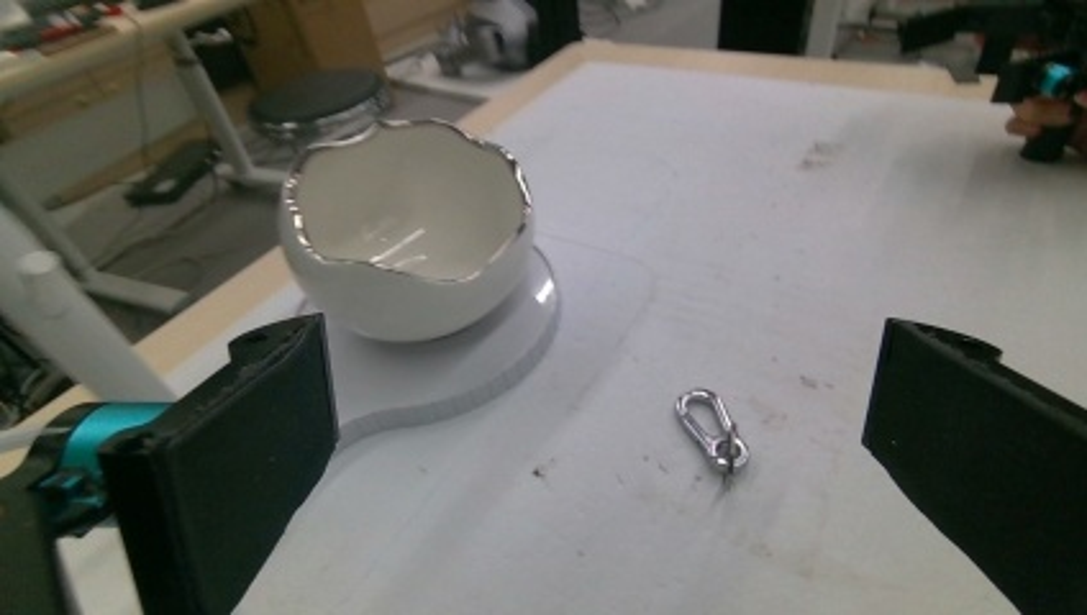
1. Looking at the picture, what's the actual width of the bowl?
(1) 123 mm (2) 80 mm (3) 189 mm (4) 290 mm
(1) 123 mm
2. Which of the bowl or the clip is the shorter distance from the camera?
(1) the bowl (2) the clip
(2) the clip
